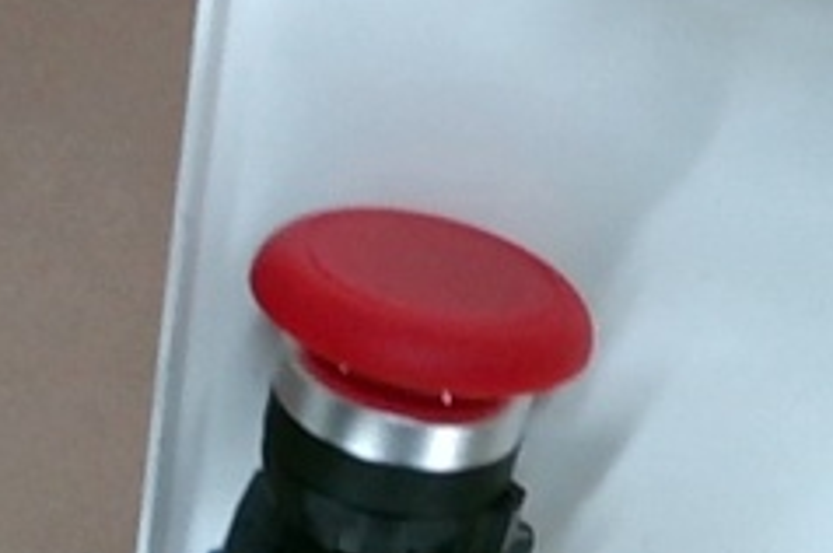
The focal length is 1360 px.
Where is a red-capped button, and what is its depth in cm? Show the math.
Location: (407, 306)
Opposite edges: (249, 281), (591, 340)
Size in pixels = sqrt((591 - 249)**2 + (340 - 281)**2) = 347 px
True size ~ 5.7 cm
Distance = focal length * true size / size in pixels = 1360 * 5.7 / 347 = 22.3 cm
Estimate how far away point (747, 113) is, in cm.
23.5
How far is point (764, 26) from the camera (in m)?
0.23
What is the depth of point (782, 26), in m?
0.23
